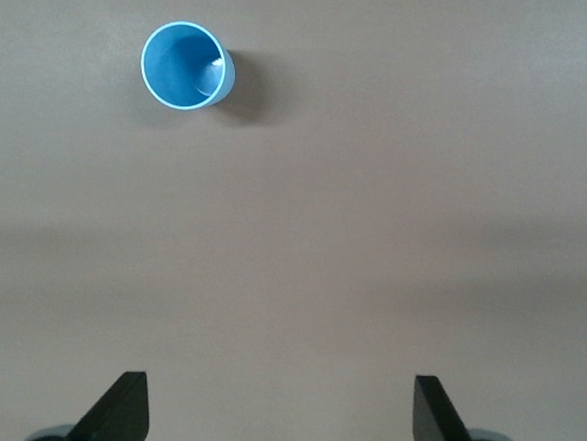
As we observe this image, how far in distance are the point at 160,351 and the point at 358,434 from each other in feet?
0.94

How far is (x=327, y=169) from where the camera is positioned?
537 millimetres

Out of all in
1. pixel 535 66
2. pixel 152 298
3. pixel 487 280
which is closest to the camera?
pixel 535 66

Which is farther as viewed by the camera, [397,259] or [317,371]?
[317,371]

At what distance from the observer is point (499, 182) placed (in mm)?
523

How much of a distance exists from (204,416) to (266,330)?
0.16m

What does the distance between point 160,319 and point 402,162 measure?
1.194 feet

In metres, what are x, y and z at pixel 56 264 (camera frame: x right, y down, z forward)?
(-0.301, 0.055, 0.592)

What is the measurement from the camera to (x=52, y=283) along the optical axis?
1.962 ft

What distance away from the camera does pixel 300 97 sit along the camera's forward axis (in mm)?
521

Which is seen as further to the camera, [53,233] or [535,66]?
[53,233]

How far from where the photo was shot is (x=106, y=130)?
54.8cm

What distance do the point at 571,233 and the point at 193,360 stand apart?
19.67 inches

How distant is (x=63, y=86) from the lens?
54.0 centimetres

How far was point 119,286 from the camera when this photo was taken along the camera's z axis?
23.31 inches

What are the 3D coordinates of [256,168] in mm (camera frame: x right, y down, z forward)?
(-43, -61, 543)

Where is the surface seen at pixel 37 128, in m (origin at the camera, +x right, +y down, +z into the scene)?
(-0.304, -0.110, 0.554)

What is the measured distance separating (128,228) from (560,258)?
530 millimetres

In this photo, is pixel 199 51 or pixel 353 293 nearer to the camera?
pixel 199 51

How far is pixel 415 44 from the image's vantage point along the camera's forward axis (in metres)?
0.50

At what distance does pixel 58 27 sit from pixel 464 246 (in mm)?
536

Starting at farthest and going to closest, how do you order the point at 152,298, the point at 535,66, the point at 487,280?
the point at 152,298 > the point at 487,280 > the point at 535,66

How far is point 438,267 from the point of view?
552 mm
